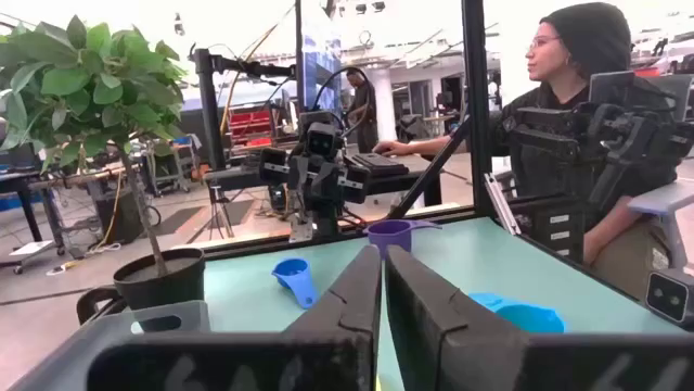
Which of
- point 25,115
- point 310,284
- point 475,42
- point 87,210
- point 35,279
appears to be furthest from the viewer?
point 87,210

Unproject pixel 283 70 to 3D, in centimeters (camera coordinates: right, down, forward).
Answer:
(-24.3, -47.1, 128.2)

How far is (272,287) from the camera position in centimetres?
59.3

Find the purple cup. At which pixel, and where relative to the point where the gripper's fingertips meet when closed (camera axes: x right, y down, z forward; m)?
(389, 232), offset (0.066, 0.046, 0.566)

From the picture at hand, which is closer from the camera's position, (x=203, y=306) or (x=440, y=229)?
(x=203, y=306)

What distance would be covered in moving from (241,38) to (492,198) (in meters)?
4.24

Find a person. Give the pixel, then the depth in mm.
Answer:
[551, 165], 855 mm

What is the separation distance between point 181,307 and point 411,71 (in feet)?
15.74

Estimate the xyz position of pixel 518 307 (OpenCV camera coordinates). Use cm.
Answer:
(18.3, 11.8, 38.0)

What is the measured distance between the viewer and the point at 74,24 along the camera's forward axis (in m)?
0.36

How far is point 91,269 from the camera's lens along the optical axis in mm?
3473

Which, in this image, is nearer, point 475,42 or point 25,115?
point 25,115

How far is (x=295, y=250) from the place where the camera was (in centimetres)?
74.2

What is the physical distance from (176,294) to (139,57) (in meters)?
0.30

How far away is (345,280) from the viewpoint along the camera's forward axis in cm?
7.9

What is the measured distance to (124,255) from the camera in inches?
147.42

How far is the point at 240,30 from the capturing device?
4.15 meters

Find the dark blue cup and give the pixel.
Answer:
[294, 276]

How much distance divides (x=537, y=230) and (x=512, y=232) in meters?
0.15

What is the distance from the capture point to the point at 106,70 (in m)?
0.35
